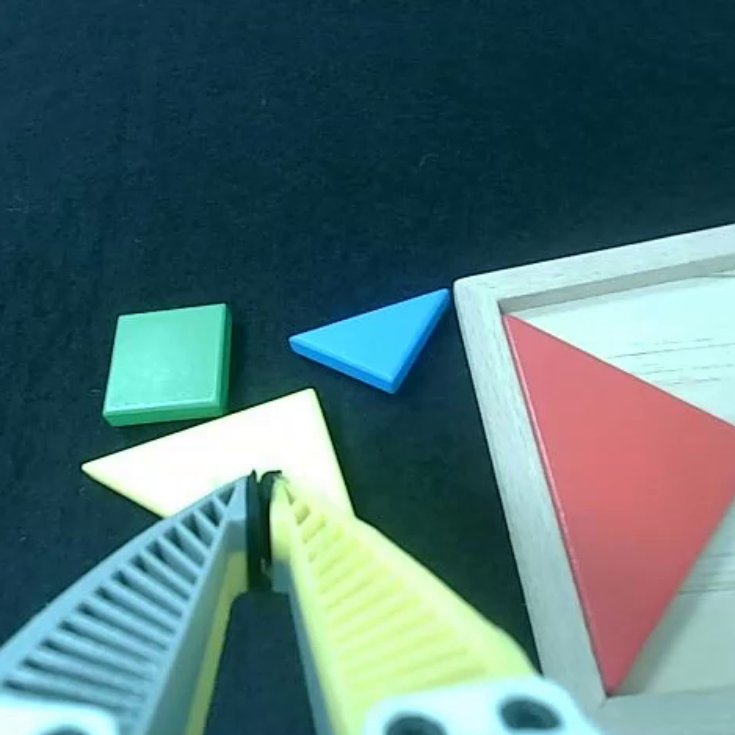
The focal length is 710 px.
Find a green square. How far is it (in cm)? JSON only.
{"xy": [170, 369], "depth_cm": 20.1}
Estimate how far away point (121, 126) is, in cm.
26.9
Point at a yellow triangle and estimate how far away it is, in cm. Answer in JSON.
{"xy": [281, 434], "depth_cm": 18.4}
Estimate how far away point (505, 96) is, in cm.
23.6
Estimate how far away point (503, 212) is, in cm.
21.4
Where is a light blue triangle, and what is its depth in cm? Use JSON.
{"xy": [375, 345], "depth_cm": 19.4}
